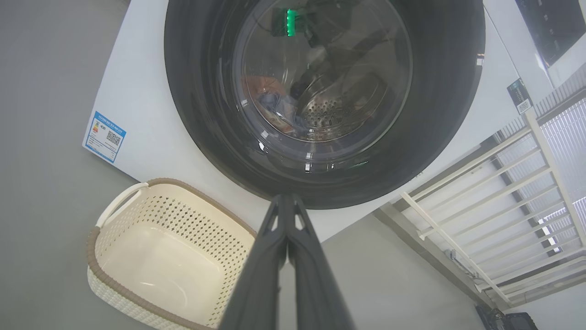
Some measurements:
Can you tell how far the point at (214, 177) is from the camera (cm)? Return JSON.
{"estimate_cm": 48.4}
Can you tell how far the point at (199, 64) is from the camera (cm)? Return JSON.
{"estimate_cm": 33.8}
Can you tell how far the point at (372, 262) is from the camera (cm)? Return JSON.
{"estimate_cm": 104.2}
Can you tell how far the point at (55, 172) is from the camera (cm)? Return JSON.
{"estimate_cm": 41.5}
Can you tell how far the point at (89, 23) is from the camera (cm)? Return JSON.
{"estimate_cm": 71.2}
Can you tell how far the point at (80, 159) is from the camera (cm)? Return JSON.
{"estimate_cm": 46.3}
